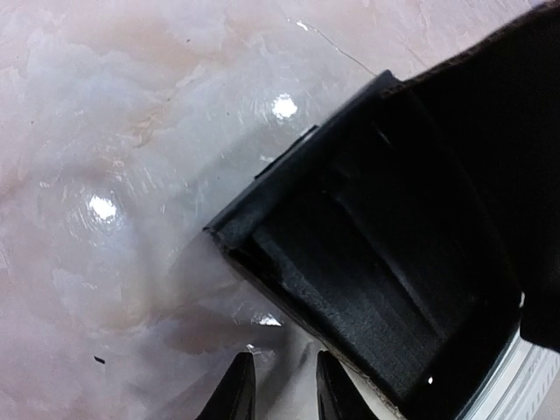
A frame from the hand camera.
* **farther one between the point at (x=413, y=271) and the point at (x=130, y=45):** The point at (x=413, y=271)
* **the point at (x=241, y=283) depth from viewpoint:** 9.9 cm
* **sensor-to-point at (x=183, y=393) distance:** 8.7 cm
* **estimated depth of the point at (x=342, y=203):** 11.2 cm
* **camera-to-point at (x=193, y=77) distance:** 10.1 cm
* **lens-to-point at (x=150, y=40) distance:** 9.6 cm
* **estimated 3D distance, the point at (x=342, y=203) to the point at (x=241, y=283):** 4.7 cm
